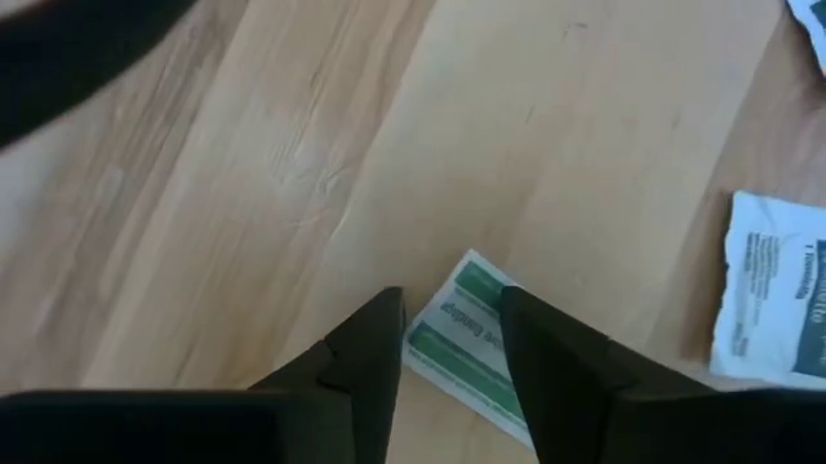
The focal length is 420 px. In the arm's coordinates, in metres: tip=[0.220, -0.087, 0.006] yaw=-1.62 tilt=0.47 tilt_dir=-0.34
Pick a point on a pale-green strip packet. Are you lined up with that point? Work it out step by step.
Pale-green strip packet: pixel (467, 348)
Where the gripper would land: (454, 308)
Offset right in the picture: about 0.000 m
Offset up in the picture: about -0.009 m
Picture right, in the arm's axes = (cos(yaw), sin(yaw)) = (cos(-1.62), sin(-1.62)) = (-0.049, -0.999)
Picture up, in the arm's axes = (-sin(yaw), cos(yaw)) = (0.999, -0.049)
Move = offset right * picture right + offset up * picture up = 0.000 * (-0.049, -0.999) + (-0.009) * (0.999, -0.049) = (-0.009, 0.000) m
Goal = tip + move = (0.220, -0.087) + (-0.009, 0.000) = (0.211, -0.087) m
Distance to move = sqrt((-0.009)^2 + 0.000^2) = 0.009 m
Lined up (within 0.02 m)? 0.009 < 0.02, so yes
